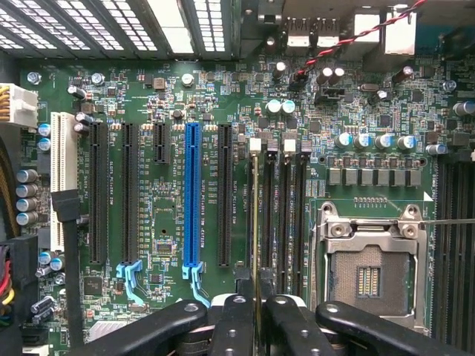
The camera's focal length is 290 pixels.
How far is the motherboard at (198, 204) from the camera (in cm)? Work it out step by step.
Actual span ≈ 26.5 cm
Edge pixels: (35, 208), (436, 199)
Span in pixels = √((436 - 35)² + (208 - 199)²) = 401 px
Distance from the camera = focal length · actual span / span in pixels = 290 · 26.5 / 401 = 19.2 cm
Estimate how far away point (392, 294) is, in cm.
19.0
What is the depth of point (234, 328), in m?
0.087
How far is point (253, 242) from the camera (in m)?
0.181
